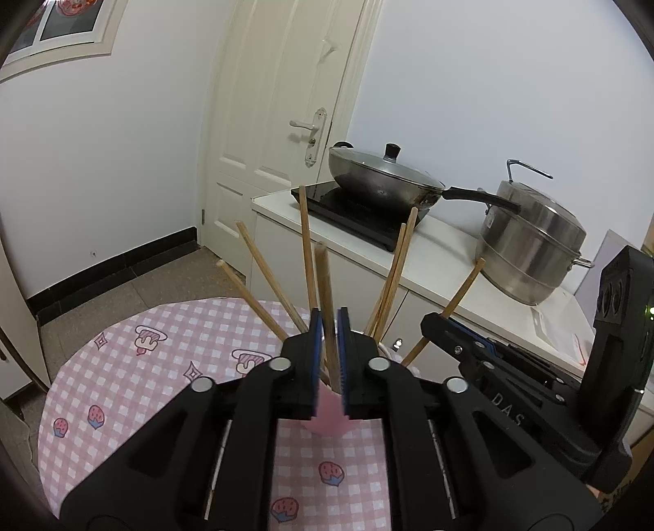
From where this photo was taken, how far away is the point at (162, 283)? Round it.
123 cm

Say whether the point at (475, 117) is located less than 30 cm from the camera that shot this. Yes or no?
no

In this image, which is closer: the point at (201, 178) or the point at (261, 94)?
the point at (261, 94)

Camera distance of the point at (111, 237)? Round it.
107 cm

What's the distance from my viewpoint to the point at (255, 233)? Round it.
59 cm

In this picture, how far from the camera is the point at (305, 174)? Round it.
104 cm

